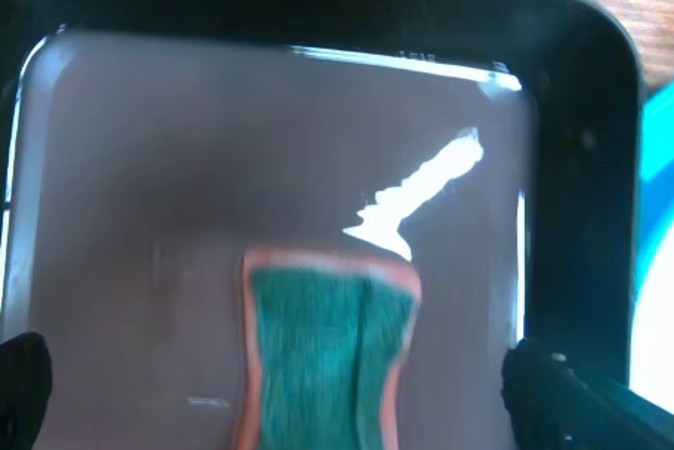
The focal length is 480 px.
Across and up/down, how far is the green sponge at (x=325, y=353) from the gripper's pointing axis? Right by 1.4 cm and down by 2.6 cm.
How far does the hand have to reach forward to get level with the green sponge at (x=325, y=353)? 2.8 cm.
